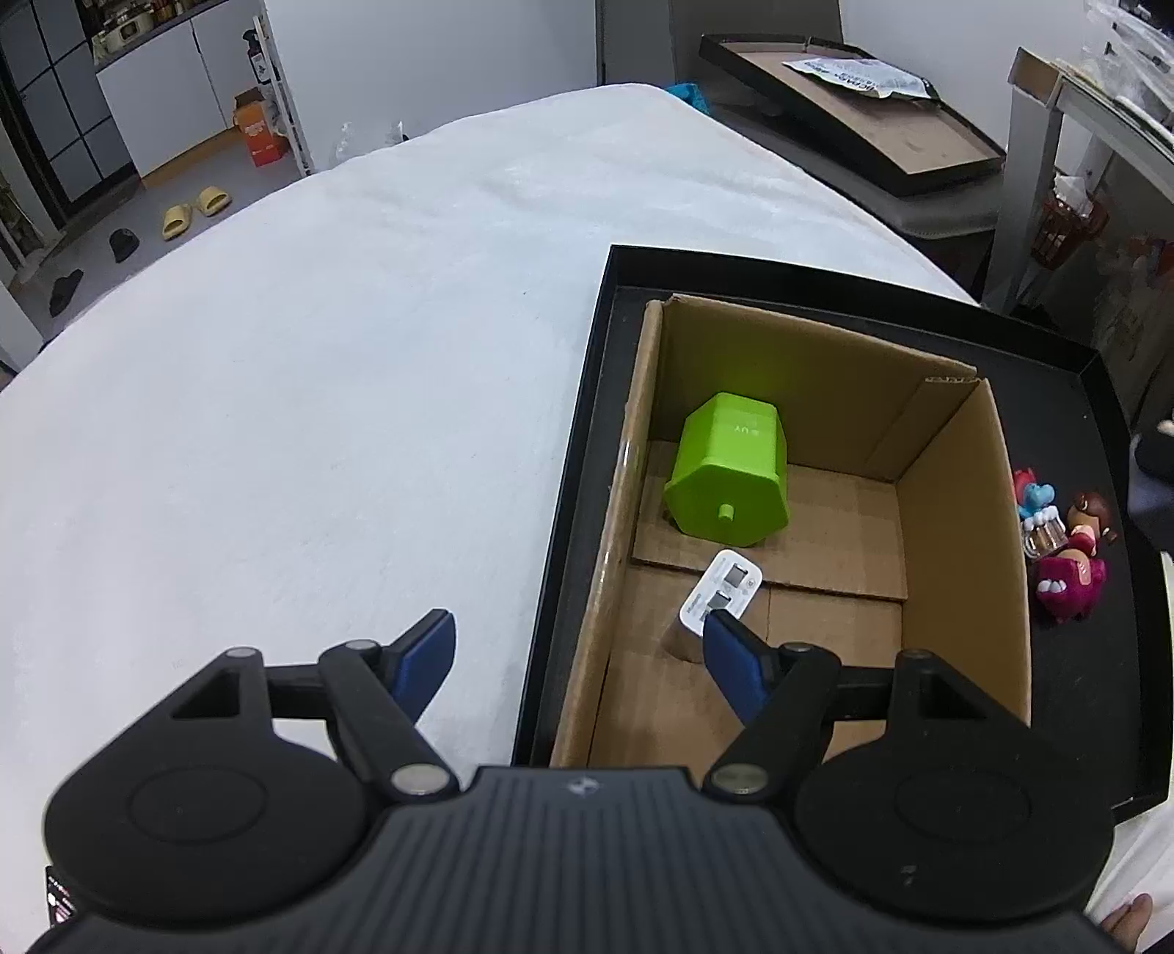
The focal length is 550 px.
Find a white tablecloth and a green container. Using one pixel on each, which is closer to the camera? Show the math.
White tablecloth: pixel (294, 382), depth ≈ 32.8 cm
Green container: pixel (731, 470), depth ≈ 20.9 cm
Depths: 20.9 < 32.8
Closer: green container
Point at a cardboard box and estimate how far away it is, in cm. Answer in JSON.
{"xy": [954, 529], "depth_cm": 19.6}
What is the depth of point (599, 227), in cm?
39.6
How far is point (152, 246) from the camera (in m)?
1.297
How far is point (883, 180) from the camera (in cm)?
45.9
